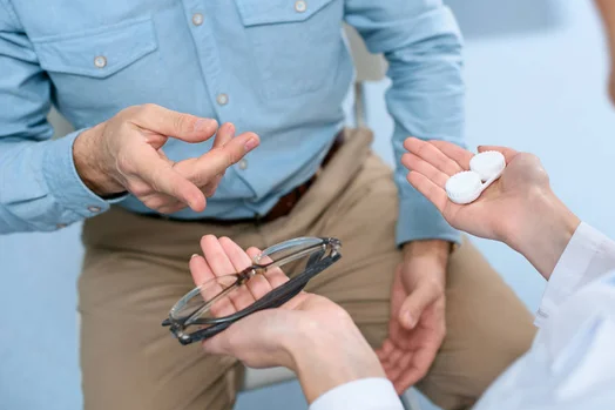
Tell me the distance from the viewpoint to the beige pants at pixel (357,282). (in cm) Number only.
106.7

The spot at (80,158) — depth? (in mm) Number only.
939

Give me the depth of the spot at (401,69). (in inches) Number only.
43.4

